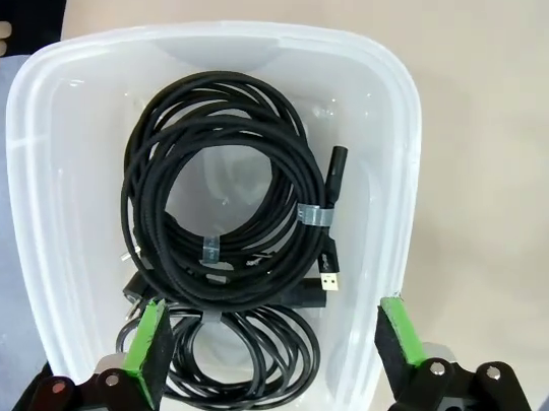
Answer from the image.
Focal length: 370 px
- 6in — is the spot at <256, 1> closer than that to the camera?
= No.
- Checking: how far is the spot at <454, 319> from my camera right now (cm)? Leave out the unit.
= 30.8
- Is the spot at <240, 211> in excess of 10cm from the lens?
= Yes.
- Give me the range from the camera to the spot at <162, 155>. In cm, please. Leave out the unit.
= 20.2
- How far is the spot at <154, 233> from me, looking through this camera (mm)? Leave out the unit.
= 208
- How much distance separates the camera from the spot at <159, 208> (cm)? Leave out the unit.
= 20.8
